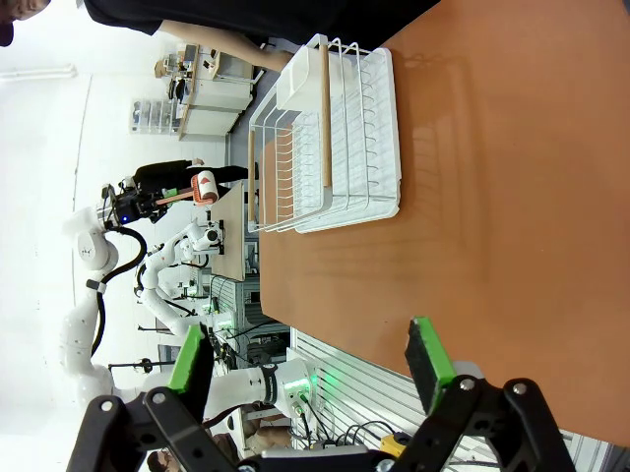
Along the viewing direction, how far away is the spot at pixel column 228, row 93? 342.7 cm
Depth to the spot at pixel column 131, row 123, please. 334.9 cm
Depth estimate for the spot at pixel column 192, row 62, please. 322.6 cm
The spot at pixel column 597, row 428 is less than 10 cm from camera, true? No
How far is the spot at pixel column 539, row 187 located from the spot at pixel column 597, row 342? 18.9 cm
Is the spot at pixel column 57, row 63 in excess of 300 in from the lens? No
